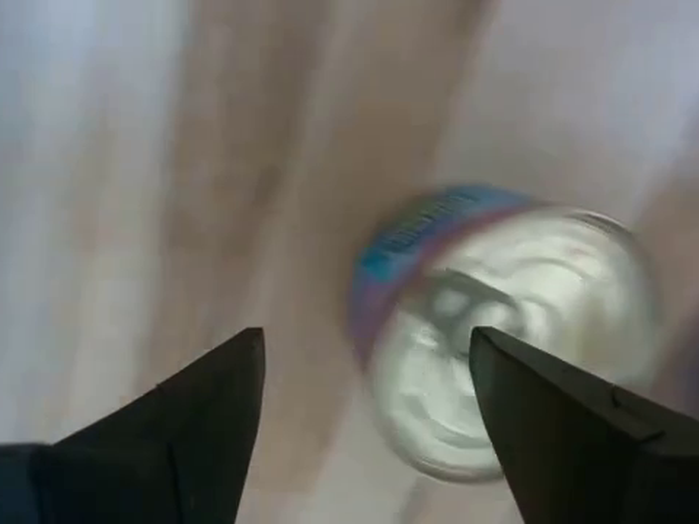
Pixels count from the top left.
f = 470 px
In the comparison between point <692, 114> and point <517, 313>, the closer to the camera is point <517, 313>.
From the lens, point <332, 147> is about 14.0 cm away.
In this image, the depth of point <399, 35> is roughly 13.4 cm.
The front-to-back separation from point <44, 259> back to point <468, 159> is 2.6 cm.
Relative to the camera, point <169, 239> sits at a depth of 13.6 cm.
